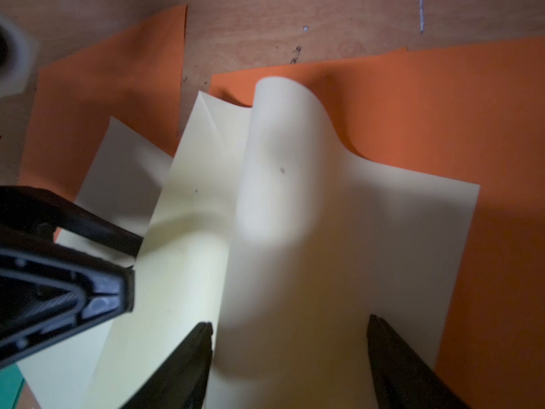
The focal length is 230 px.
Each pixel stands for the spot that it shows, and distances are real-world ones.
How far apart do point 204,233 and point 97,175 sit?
0.11m

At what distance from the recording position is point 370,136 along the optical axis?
10.8cm

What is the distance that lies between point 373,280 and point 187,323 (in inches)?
4.05

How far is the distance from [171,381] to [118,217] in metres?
0.14

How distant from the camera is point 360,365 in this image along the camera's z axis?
0.09 m

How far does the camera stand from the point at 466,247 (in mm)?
87

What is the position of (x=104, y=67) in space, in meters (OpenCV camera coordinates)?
(-0.144, -0.109, 0.203)

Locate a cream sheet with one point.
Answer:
(282,141)

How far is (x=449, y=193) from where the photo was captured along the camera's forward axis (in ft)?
0.30

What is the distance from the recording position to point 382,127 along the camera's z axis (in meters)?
0.11

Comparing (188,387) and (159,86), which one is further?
(159,86)

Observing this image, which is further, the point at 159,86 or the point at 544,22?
the point at 159,86

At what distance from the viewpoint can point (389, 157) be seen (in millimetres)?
103

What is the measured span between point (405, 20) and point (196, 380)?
170 millimetres

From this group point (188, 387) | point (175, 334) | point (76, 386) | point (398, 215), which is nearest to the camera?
point (188, 387)

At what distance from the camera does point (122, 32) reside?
0.20m

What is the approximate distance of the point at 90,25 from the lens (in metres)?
0.22

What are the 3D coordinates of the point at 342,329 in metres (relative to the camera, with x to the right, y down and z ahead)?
(0.030, 0.049, 0.095)
